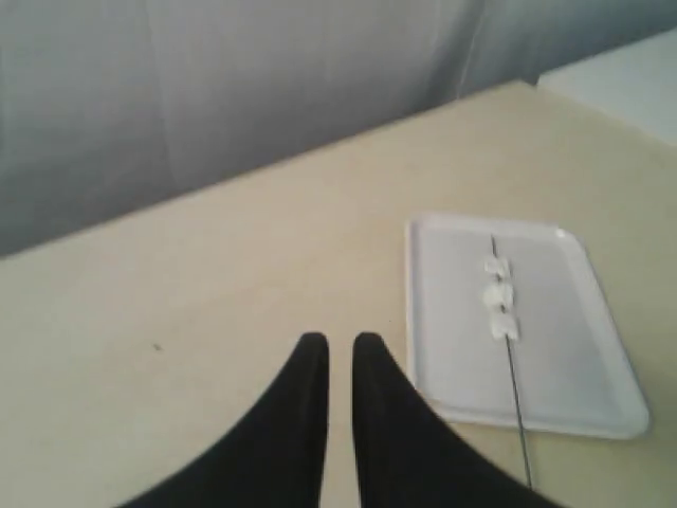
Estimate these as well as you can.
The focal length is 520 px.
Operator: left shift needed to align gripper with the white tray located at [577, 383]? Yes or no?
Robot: No.
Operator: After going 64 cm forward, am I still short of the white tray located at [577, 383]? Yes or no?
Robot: No.
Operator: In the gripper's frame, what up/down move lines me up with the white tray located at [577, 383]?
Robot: Down: 20.7 cm.
